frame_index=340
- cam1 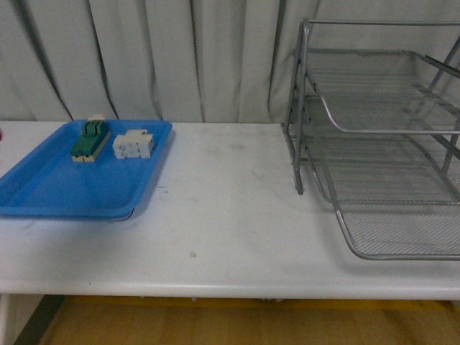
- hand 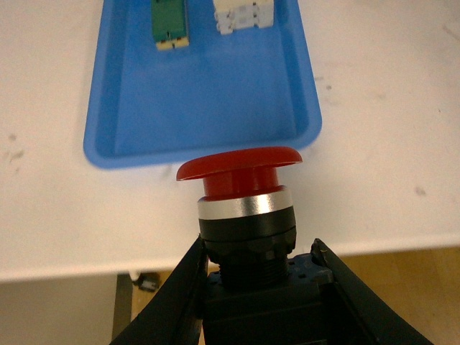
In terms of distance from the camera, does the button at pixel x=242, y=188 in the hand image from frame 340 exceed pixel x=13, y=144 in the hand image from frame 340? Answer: Nope
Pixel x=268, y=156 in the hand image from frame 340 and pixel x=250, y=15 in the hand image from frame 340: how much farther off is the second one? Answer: Pixel x=250, y=15 in the hand image from frame 340 is 25.9 centimeters farther back.
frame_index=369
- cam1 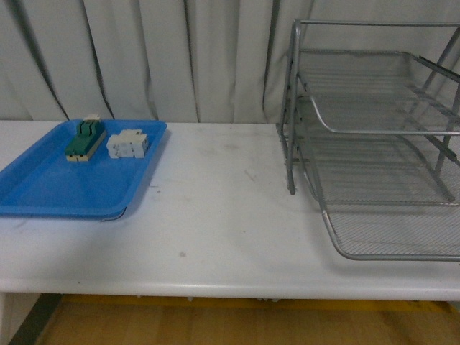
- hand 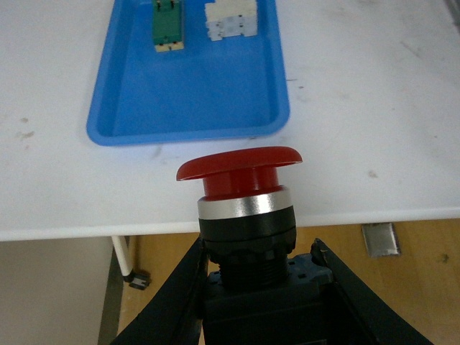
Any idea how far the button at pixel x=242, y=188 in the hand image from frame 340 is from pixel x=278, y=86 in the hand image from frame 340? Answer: Around 27.0 centimeters.
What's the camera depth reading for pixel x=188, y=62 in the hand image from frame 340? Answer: Maybe 34.6 centimeters.
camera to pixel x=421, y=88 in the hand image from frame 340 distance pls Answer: Looks like 31.2 centimeters.
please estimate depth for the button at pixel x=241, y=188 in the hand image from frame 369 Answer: I'd estimate 8.0 centimeters.
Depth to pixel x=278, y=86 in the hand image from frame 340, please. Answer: Roughly 32.4 centimeters.
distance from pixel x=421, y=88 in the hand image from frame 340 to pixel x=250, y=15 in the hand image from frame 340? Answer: They're about 21.1 centimeters apart.
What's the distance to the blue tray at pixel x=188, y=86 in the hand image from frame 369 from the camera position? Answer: Roughly 42.2 centimeters from the viewpoint.
